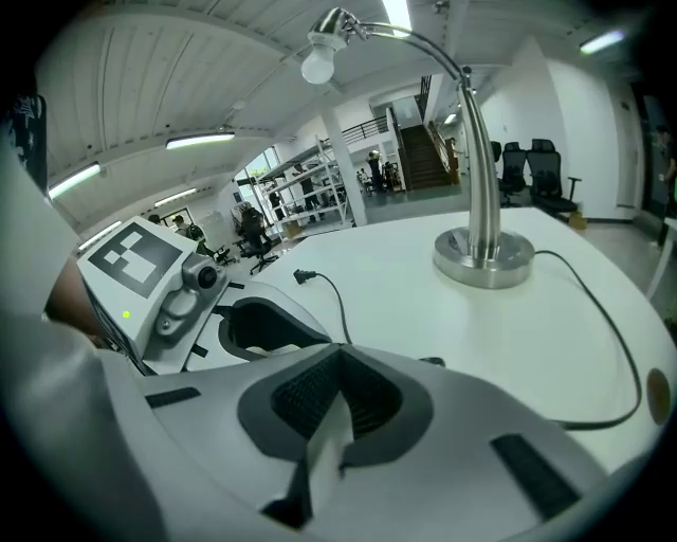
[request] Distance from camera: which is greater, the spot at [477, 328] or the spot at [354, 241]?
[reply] the spot at [354, 241]
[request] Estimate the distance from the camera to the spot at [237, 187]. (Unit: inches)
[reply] 228.4 inches
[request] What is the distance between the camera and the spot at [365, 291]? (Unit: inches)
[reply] 9.1 inches
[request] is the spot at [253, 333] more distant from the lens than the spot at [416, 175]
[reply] nope
